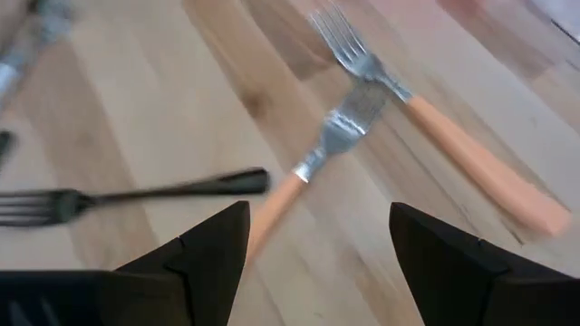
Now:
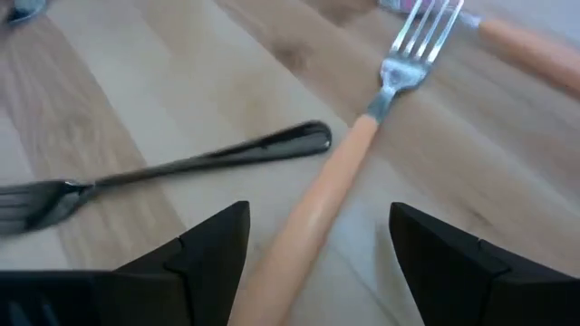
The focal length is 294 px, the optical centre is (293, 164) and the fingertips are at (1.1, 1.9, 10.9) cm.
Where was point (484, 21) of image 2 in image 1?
[414, 95]
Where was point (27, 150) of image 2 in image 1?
[50, 160]
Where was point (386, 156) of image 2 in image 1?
[308, 204]
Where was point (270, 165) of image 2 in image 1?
[223, 198]
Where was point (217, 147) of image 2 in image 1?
[187, 178]
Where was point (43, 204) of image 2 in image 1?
[60, 206]
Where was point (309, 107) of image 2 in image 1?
[260, 152]
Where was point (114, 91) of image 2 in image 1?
[117, 118]
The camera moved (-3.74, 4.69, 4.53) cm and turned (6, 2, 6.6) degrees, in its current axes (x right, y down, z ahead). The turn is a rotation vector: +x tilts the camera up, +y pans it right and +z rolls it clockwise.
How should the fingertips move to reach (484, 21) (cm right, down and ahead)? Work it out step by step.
Match in image 1: (414, 95)
Lens distortion: small
With the camera's turn undone = (414, 95) rotated by (-6, -2, -6.6) degrees = (393, 115)
Shift in y = 115 - 21 = 94 px
Pixels from centre = 115 - 164 = -49 px
Depth = (focal length · move down - pixels from centre · move ahead) / shift = (294 · 4.69 - (-49) · 4.53) / 94 = (1378.86 - (-221.97)) / 94 = 1600.83 / 94 = 17.0 cm
Right of the camera ≈ 11.2 cm
Down from the camera ≈ -8.4 cm
From the fingertips = (right, down, depth) - fingertips = (11.2, -8.4, 17.0) - (1.1, 1.9, 10.9) = (10.1, -10.3, 6.1) cm
Between the fingers? no
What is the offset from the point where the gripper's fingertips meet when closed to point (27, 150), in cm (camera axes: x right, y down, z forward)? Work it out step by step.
Match in image 1: (50, 160)
Lens distortion: small
With the camera's turn undone = (50, 160) rotated by (-6, -2, -6.6) degrees = (33, 221)
Shift in y = 221 - 150 = 71 px
Pixels from centre = 221 - 164 = 57 px
Depth = (focal length · move down - pixels from centre · move ahead) / shift = (294 · 4.69 - 57 · 4.53) / 71 = (1378.86 - 258.21) / 71 = 1120.65 / 71 = 15.8 cm
Right of the camera ≈ -14.5 cm
Down from the camera ≈ -0.8 cm
From the fingertips = (right, down, depth) - fingertips = (-14.5, -0.8, 15.8) - (1.1, 1.9, 10.9) = (-15.6, -2.7, 4.9) cm
Between the fingers? no
